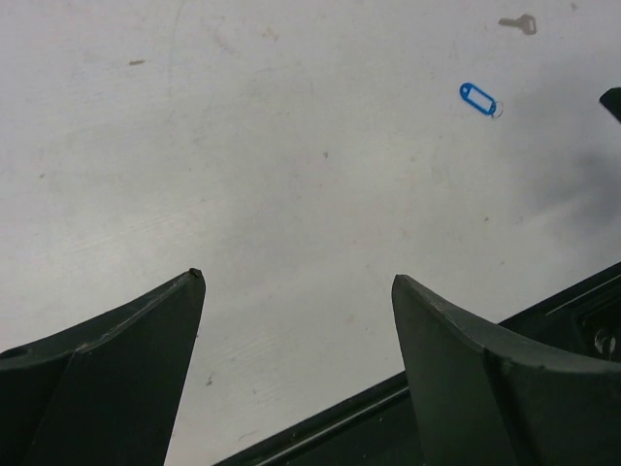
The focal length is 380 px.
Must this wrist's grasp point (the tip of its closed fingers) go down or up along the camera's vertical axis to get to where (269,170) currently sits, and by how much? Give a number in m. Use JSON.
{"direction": "up", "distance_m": 0.079}

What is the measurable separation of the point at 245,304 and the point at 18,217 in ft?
0.63

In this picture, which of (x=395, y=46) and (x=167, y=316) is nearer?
(x=167, y=316)

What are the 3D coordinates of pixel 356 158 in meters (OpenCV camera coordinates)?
(0.047, -0.077, 0.376)

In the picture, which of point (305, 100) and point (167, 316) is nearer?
point (167, 316)

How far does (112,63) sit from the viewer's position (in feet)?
1.06

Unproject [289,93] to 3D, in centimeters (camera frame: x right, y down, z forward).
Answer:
(-1.8, -13.7, 36.4)

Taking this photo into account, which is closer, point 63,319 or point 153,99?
point 63,319

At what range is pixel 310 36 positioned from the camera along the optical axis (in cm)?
37.6

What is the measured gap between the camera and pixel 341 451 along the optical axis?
1.120 feet

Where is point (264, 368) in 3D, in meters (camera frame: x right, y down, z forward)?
(-0.038, 0.114, 0.332)

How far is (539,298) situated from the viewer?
0.42 m

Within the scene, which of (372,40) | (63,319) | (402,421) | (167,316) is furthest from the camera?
(372,40)

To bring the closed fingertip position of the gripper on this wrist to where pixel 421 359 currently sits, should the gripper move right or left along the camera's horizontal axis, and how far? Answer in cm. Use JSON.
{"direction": "right", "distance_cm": 3.8}

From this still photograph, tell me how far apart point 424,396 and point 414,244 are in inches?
11.36

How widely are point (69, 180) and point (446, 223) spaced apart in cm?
35.1

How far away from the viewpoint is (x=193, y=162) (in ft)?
1.10

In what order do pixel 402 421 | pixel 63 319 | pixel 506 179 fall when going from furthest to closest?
pixel 506 179
pixel 402 421
pixel 63 319

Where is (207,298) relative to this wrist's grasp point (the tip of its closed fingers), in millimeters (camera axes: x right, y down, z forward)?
(-81, 35, 176)

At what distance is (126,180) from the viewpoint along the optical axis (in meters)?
0.32

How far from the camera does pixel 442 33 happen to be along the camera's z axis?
420 millimetres

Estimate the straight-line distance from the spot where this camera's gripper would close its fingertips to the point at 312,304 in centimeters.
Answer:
20.5

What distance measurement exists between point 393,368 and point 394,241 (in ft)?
0.40

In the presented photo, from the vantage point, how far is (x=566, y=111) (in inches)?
18.01

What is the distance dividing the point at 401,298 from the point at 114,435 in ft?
0.31

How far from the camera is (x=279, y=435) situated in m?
0.33

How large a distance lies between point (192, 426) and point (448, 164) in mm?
350
